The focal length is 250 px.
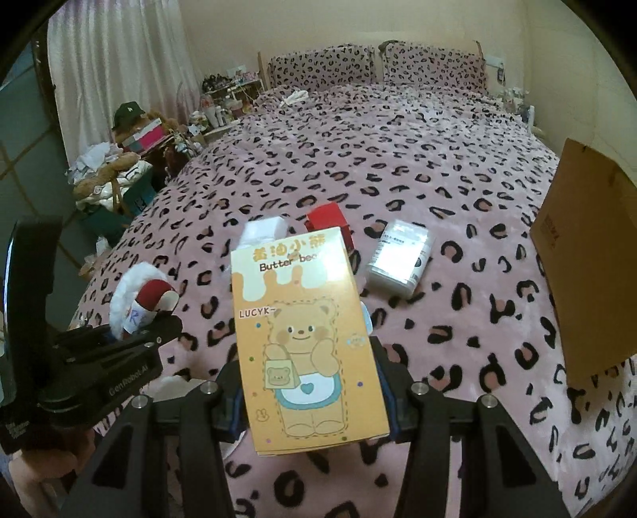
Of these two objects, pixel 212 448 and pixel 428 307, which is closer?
pixel 212 448

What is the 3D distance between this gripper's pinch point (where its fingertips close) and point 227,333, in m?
0.198

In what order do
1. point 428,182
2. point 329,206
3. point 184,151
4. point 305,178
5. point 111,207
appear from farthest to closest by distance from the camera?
point 184,151 → point 111,207 → point 305,178 → point 428,182 → point 329,206

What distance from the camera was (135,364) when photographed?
0.099 m

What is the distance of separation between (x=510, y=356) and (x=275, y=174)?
0.536m

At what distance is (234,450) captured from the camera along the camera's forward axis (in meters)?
0.189

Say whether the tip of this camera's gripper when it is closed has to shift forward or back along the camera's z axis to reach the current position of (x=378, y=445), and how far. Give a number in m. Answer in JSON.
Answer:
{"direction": "forward", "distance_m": 0.048}

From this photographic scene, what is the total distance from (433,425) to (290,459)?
0.611 feet

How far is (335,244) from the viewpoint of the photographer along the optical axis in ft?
0.299

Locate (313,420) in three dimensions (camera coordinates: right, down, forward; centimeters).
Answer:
(0.0, 4.5, 6.7)

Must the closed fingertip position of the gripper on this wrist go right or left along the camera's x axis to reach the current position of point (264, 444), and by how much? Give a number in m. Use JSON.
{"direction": "left", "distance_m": 0.017}

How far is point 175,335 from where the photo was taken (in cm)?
17.4

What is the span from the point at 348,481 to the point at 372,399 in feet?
0.548

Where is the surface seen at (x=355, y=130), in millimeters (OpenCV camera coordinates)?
(119, -406, 597)

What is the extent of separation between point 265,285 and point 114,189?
3.928 ft

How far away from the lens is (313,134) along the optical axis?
66.1 centimetres

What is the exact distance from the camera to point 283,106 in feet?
3.530

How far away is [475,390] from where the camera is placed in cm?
18.3

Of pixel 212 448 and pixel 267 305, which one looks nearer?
pixel 212 448

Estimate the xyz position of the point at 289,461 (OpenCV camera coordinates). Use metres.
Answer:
(-0.022, 0.172, 0.178)

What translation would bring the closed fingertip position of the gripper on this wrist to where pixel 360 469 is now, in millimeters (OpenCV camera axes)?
(40, 135, 34)

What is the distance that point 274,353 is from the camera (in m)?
0.077

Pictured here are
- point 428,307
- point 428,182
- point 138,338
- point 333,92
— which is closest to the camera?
point 138,338

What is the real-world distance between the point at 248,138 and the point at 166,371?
78.1 cm

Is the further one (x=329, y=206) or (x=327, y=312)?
(x=329, y=206)

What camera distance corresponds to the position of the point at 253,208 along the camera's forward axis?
0.437 m

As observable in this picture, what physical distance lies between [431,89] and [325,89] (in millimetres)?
711
